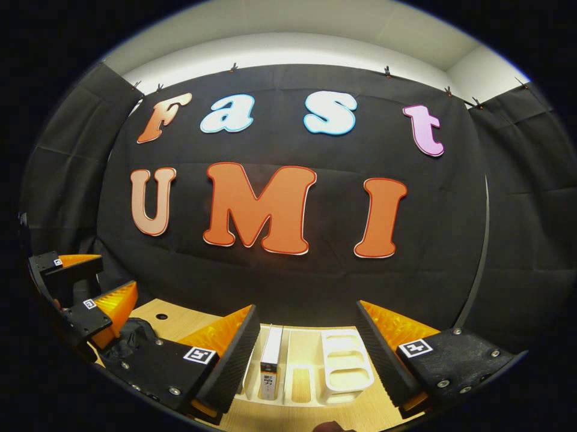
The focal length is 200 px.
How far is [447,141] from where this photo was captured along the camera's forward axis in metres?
0.544

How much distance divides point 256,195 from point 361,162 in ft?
1.163

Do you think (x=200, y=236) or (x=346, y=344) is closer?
(x=346, y=344)

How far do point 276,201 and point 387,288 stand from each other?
1.742 feet

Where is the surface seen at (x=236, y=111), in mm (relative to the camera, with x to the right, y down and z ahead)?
(-199, -440, 604)

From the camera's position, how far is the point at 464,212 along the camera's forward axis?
1.793 ft

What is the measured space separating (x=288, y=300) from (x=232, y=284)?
206 millimetres

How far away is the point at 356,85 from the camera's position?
0.572 meters

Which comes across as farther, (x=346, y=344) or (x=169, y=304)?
(x=169, y=304)

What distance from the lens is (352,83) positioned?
573 millimetres

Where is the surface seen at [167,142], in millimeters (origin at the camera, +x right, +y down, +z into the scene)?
(-479, -329, 597)

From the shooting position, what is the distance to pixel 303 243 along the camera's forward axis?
0.588 metres

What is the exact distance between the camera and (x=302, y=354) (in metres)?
0.384

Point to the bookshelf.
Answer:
(343,369)

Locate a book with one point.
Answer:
(271,366)

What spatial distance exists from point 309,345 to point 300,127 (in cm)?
73.4

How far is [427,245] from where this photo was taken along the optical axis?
1.865 feet

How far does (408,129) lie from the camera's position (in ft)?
1.818
